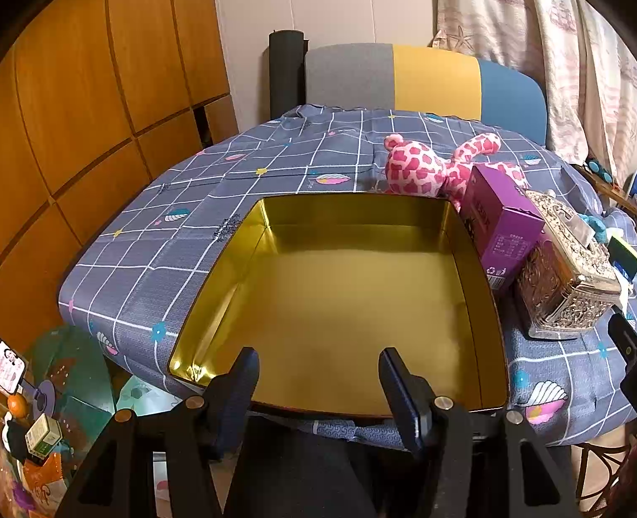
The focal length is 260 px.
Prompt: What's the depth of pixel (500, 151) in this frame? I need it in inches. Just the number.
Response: 25.0

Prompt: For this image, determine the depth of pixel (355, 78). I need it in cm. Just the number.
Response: 88.0

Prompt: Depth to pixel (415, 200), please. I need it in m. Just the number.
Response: 0.330

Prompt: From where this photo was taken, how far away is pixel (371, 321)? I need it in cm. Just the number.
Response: 25.1

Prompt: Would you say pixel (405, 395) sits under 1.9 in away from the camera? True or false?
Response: False

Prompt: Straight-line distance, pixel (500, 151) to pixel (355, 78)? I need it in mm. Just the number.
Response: 639

